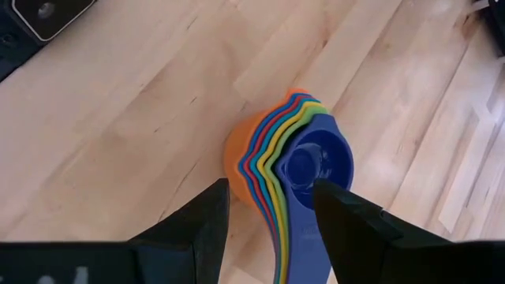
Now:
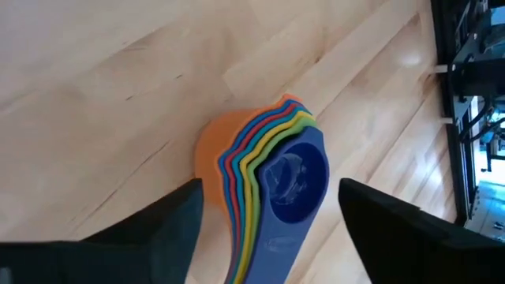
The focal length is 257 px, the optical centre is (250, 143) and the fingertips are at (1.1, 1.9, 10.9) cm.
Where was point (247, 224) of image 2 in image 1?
[278, 219]
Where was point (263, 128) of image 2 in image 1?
[273, 126]
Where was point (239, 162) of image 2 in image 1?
[256, 164]
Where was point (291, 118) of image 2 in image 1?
[298, 111]
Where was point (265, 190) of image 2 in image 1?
[286, 185]
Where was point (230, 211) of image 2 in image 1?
[261, 209]
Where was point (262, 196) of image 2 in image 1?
[284, 190]
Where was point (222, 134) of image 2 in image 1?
[240, 141]
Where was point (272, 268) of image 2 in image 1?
[313, 256]
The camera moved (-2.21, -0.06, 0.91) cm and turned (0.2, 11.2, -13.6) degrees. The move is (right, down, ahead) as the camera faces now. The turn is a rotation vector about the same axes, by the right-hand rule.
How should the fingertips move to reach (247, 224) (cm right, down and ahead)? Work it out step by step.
Match in image 1: (278, 219)
Lens distortion: small
Without the rotation = (278, 219) rotated by (-0.2, -11.2, 13.6) degrees = (209, 219)
Shift in x = 209 - 247 = -38 px
Pixels from centre = 209 - 250 = -41 px
Depth = (focal length · move right - pixels from centre · move ahead) / shift = (257 · (-2.21) - (-41) · 0.91) / (-38) = (-567.97 - (-37.31)) / (-38) = -530.66 / (-38) = 14.0 cm
Right of the camera = (x - centre x) · depth / focal length = (247 - 250) · 14.0 / 257 = -0.2 cm
Down from the camera = (y - centre y) · depth / focal length = (224 - 143) · 14.0 / 257 = 4.4 cm
Offset = (right, down, depth) - fingertips = (-0.2, 4.4, 14.0) - (1.1, 1.9, 10.9) = (-1.3, 2.5, 3.1) cm
Would the fingertips close on that exact spot? no
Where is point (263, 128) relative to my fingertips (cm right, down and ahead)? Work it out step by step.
Match in image 1: (273, 126)
Lens distortion: small
Without the rotation = (273, 126) rotated by (-0.2, -11.2, 13.6) degrees = (226, 127)
Shift in x = 226 - 263 = -37 px
Pixels from centre = 226 - 250 = -24 px
Depth = (focal length · move right - pixels from centre · move ahead) / shift = (257 · (-2.21) - (-24) · 0.91) / (-37) = (-567.97 - (-21.84)) / (-37) = -546.13 / (-37) = 14.8 cm
Right of the camera = (x - centre x) · depth / focal length = (263 - 250) · 14.8 / 257 = 0.7 cm
Down from the camera = (y - centre y) · depth / focal length = (128 - 143) · 14.8 / 257 = -0.9 cm
Offset = (right, down, depth) - fingertips = (0.7, -0.9, 14.8) - (1.1, 1.9, 10.9) = (-0.4, -2.8, 3.9) cm
Would the fingertips close on that exact spot? no
